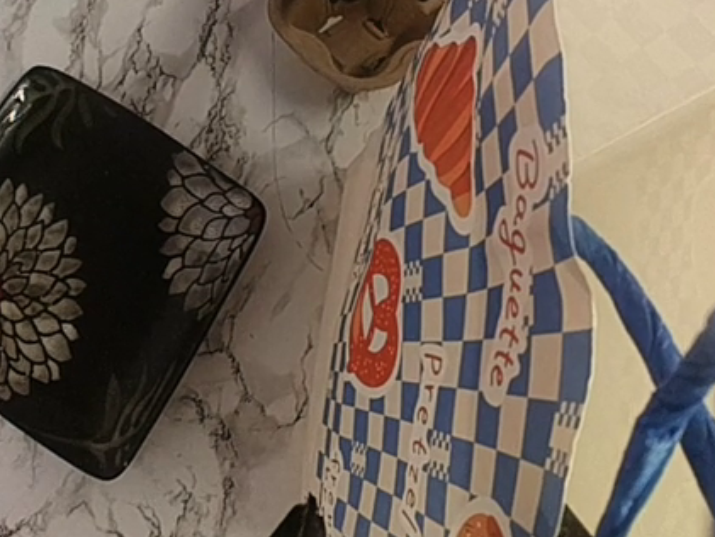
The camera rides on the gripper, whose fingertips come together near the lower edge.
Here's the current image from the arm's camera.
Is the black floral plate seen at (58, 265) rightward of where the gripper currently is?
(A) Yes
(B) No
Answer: B
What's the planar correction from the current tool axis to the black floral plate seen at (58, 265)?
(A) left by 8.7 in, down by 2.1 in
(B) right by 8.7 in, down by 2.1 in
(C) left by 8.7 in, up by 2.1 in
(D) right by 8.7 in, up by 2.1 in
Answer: A
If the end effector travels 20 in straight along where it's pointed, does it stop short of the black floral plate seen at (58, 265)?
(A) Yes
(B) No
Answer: B
